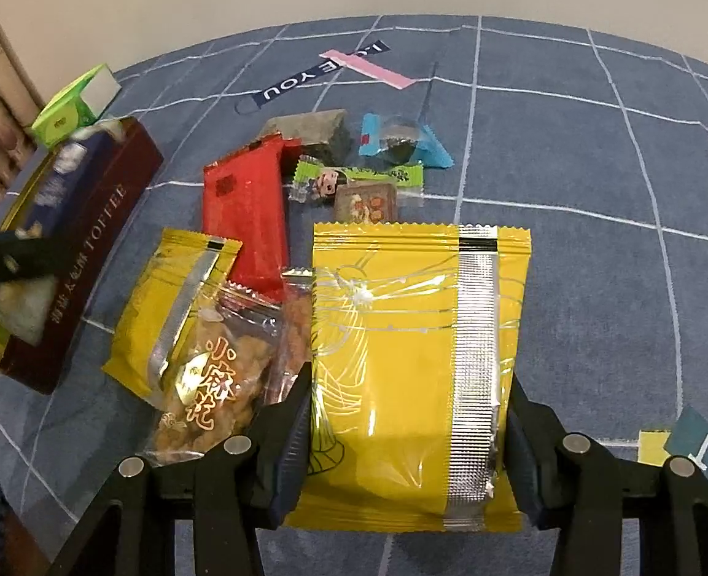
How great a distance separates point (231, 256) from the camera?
0.643 feet

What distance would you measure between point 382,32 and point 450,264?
0.355 meters

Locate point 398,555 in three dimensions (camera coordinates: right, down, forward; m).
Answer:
(0.014, 0.110, 0.127)

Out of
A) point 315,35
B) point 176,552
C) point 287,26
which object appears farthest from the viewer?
point 287,26

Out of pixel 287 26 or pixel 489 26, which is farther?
pixel 287 26

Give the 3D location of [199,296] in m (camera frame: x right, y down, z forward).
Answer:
(-0.081, 0.005, 0.187)

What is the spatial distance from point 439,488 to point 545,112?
26.1 cm

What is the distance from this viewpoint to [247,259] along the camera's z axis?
0.196m

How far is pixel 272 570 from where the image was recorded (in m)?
0.132

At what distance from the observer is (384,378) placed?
10.4cm

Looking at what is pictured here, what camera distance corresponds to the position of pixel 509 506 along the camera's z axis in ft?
0.292

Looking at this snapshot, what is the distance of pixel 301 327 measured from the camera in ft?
0.552

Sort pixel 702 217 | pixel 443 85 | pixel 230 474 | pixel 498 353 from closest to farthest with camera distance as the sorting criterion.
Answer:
pixel 230 474 → pixel 498 353 → pixel 702 217 → pixel 443 85

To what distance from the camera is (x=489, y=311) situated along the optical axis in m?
0.105

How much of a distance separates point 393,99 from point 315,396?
0.245 m

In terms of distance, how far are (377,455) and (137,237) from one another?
25.2 centimetres

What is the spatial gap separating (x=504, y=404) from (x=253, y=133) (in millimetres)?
280

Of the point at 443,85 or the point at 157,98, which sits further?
the point at 157,98

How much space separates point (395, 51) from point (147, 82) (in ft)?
1.236

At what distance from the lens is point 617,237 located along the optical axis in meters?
0.173

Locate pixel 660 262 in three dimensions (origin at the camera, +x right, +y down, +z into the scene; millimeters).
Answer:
(168, -13, 158)

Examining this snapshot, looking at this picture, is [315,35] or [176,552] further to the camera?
[315,35]

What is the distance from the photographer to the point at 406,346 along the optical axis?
0.107m
